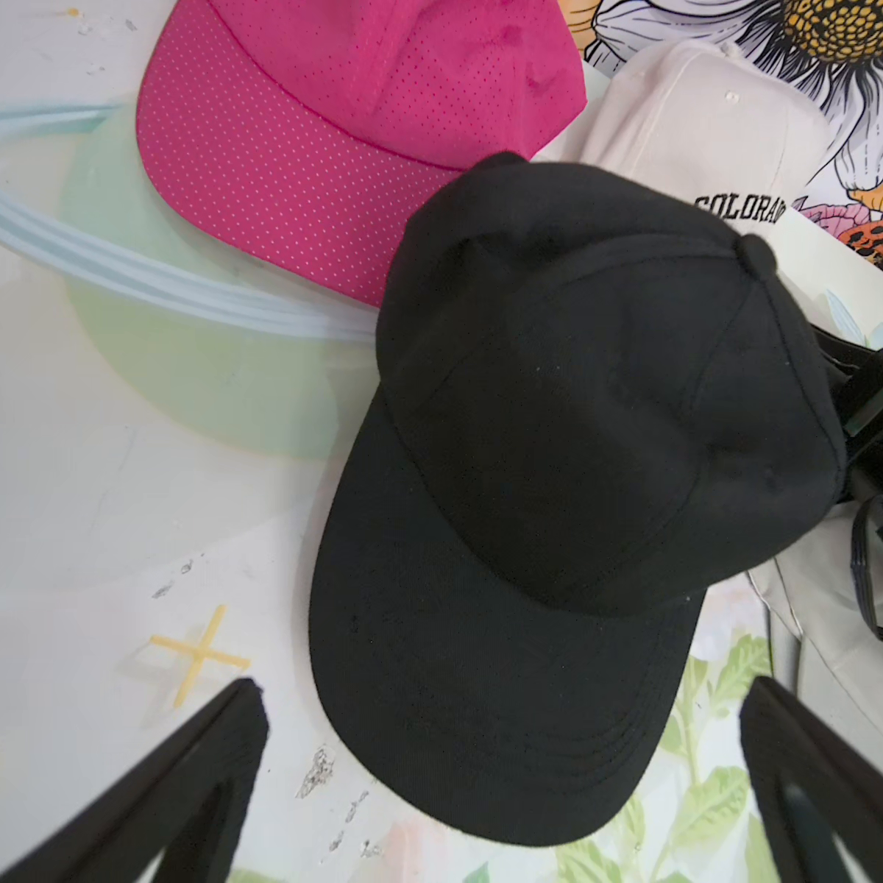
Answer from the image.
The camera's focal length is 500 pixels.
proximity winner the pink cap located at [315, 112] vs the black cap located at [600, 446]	the black cap
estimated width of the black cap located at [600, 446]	157 millimetres
